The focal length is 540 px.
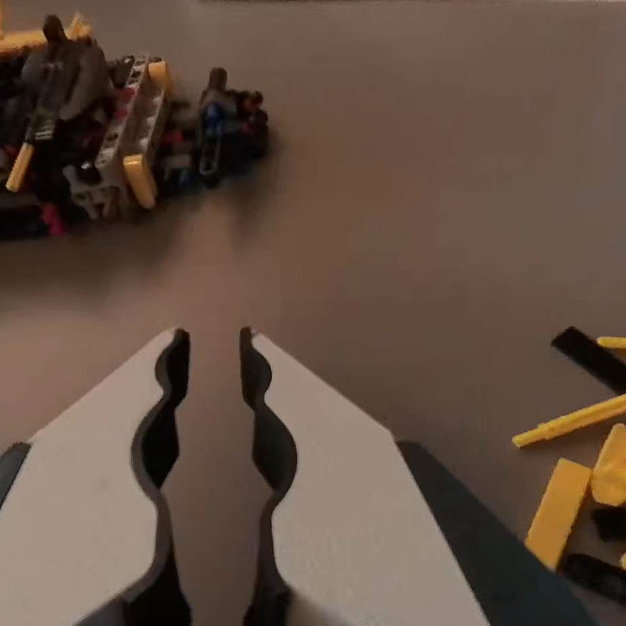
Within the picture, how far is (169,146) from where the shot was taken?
0.840 feet

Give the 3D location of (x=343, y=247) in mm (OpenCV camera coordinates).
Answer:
(9, -23, 223)

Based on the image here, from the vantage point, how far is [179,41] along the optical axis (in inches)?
12.96

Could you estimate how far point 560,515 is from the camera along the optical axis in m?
0.153

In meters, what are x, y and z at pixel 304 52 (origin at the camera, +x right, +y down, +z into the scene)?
(-0.010, -0.130, 0.306)

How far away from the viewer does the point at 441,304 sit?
7.98 inches

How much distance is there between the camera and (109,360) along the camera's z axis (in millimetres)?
201

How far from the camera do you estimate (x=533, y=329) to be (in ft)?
0.634

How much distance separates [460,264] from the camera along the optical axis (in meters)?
0.212

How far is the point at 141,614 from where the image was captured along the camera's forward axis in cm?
6.2

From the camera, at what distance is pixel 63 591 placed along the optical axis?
0.061m
